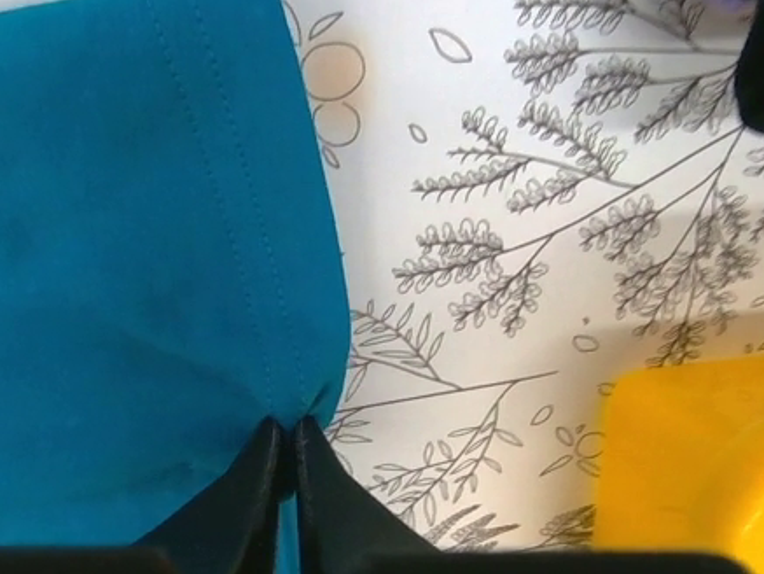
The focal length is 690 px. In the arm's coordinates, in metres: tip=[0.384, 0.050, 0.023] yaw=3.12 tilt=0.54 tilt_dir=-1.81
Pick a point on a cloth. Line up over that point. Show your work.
Cloth: at (39, 258)
Where the gripper would land: (284, 417)
Offset right in the image ≈ -0.049 m
Offset up in the image ≈ 0.038 m
Image right, in the arm's axes = (cos(yaw), sin(yaw)) = (cos(3.12), sin(3.12)) = (-1.000, 0.022)
Image up, in the arm's axes = (-sin(yaw), cos(yaw)) = (-0.022, -1.000)
Move = offset right · image right + offset up · image up = -0.049 · (-1.000, 0.022) + 0.038 · (-0.022, -1.000) = (0.048, -0.039) m
Goal = tip + move = (0.384, 0.050) + (0.048, -0.039) = (0.432, 0.011) m
Length of the move = √(0.048² + (-0.039)²) = 0.062 m
Lined up to begin with (within 0.02 m)? 0.062 ≥ 0.02, so no
